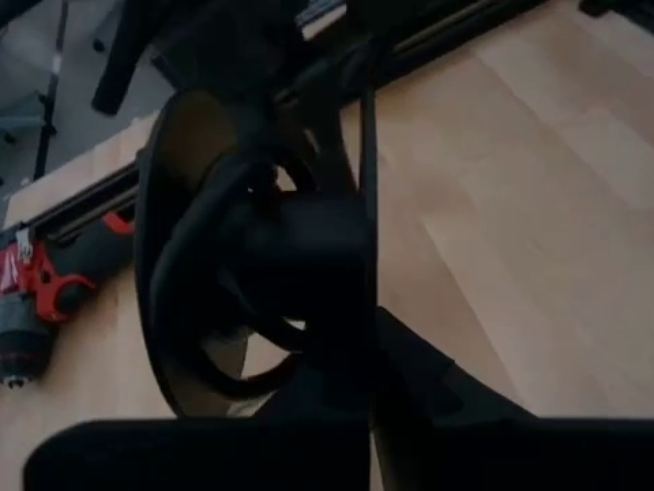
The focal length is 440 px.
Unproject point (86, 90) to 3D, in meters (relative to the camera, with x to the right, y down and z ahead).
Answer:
(-1.441, -0.928, 2.629)

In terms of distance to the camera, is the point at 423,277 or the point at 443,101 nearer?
the point at 423,277

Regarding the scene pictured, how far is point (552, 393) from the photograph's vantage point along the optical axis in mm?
267

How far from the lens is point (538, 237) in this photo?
320 mm

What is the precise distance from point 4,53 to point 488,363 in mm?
4168

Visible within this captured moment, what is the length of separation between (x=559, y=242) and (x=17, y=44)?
13.969ft

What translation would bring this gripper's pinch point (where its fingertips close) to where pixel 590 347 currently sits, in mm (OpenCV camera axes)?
(154, 43, 162)

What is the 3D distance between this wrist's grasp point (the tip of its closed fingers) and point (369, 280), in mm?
18

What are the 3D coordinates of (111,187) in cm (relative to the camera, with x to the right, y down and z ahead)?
(-25.8, -6.9, 52.5)

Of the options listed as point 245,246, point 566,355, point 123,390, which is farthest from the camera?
point 123,390

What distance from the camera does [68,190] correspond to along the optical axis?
1.930ft

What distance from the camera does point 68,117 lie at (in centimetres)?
252.7

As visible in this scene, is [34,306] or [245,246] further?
[34,306]

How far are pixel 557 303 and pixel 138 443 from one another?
309 millimetres

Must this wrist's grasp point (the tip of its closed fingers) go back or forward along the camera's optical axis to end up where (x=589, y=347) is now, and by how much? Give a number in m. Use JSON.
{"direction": "forward", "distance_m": 0.162}

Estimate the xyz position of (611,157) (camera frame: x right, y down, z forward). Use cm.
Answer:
(21.5, -6.7, 33.1)

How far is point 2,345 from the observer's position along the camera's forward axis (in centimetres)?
41.3

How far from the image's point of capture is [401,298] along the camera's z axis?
337 millimetres

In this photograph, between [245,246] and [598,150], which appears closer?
[245,246]

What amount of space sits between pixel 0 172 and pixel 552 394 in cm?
299.2

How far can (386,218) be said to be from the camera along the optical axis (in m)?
0.380

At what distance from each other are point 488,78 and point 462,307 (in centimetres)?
23.6

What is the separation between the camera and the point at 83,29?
3124 mm

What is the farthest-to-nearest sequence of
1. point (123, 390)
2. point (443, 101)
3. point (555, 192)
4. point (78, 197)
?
point (78, 197) > point (443, 101) > point (123, 390) > point (555, 192)

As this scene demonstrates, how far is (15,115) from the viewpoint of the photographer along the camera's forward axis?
2518mm

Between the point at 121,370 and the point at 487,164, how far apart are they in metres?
0.372

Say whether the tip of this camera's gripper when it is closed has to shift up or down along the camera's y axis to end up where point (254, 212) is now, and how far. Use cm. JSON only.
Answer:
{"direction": "up", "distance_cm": 2.8}
